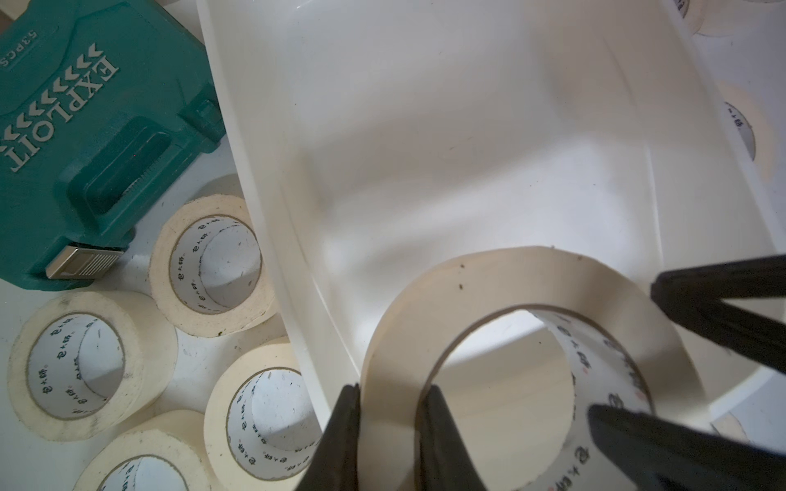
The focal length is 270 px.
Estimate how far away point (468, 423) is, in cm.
23.0
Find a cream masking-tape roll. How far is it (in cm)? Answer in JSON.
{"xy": [263, 433], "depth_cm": 25.2}
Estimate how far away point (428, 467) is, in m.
0.07
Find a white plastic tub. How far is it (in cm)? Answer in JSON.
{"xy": [438, 130], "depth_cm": 28.0}
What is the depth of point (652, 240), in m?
0.26
